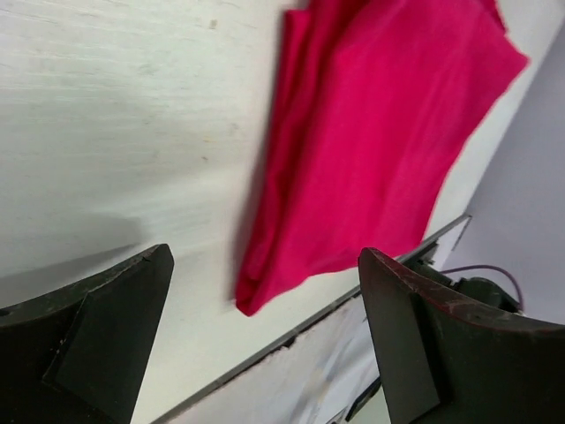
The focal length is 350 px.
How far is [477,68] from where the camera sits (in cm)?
24.6

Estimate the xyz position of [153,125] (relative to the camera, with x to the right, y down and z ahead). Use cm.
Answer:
(-4.7, -3.4, 13.2)

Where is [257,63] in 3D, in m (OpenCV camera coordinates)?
(-0.008, -0.068, 0.153)

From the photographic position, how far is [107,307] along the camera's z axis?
0.096m

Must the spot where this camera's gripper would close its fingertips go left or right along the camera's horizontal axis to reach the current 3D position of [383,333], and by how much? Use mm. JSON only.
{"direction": "right", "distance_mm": 41}

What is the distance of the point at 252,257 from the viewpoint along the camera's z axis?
0.663 ft

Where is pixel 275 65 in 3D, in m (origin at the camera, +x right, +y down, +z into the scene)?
(0.000, -0.070, 0.162)

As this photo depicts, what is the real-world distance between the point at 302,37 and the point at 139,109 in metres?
0.080

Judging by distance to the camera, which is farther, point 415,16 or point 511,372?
point 415,16

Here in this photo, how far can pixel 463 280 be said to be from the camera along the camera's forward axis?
517 mm

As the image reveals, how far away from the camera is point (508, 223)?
0.720 m

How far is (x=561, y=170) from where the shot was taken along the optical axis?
25.17 inches

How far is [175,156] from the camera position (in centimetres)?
14.7

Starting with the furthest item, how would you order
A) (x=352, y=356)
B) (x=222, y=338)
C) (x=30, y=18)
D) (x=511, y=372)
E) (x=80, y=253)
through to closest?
(x=352, y=356) → (x=222, y=338) → (x=80, y=253) → (x=30, y=18) → (x=511, y=372)

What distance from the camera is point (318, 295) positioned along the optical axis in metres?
0.342

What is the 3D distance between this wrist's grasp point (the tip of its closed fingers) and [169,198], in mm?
49

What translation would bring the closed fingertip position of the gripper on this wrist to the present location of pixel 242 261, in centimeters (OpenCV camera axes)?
(-1.6, 1.2, 7.0)

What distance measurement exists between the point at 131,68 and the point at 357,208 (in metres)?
0.172

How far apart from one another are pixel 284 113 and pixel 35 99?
0.103 m

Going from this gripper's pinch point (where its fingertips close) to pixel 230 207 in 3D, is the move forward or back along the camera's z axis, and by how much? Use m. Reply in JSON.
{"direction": "forward", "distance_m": 0.038}

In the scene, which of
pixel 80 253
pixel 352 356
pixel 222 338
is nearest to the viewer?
pixel 80 253

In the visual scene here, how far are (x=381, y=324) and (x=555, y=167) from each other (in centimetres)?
72.9

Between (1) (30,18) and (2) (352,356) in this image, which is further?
(2) (352,356)

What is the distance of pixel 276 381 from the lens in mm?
373

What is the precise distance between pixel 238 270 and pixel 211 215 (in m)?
0.055

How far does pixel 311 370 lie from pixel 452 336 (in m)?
0.431

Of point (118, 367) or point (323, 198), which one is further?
point (323, 198)
